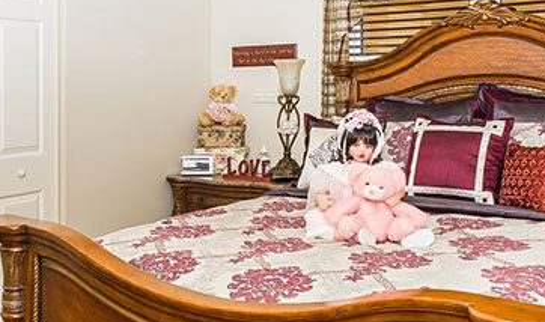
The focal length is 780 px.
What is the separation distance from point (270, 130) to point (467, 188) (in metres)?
1.72

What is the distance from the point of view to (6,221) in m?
2.27

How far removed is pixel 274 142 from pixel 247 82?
396 mm

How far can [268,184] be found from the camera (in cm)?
401

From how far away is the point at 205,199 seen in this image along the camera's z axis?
4260 millimetres

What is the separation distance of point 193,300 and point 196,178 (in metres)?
2.49

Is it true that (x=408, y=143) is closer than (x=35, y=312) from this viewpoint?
No

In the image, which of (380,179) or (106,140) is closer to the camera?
(380,179)

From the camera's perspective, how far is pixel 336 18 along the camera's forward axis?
428 centimetres

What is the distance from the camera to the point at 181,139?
15.1 ft

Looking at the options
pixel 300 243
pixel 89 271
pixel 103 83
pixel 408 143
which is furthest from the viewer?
pixel 103 83

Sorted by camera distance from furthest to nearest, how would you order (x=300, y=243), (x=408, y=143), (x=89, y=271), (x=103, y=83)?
(x=103, y=83)
(x=408, y=143)
(x=300, y=243)
(x=89, y=271)

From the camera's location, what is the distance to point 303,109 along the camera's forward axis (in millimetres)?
4478

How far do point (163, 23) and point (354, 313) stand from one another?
10.3 feet

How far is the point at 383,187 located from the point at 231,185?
1690 millimetres

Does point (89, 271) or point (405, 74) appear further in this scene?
point (405, 74)

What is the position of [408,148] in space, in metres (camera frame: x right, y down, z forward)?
(0.57, -0.05, 3.39)

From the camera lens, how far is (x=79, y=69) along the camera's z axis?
3.86 meters

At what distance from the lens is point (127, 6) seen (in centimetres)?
415

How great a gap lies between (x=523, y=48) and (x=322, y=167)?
1.40 m

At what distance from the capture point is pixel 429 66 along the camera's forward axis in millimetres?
3905

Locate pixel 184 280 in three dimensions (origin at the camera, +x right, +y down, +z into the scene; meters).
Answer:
(-0.23, 0.31, 2.00)

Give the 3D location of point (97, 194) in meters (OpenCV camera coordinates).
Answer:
(-0.91, 0.18, 4.00)
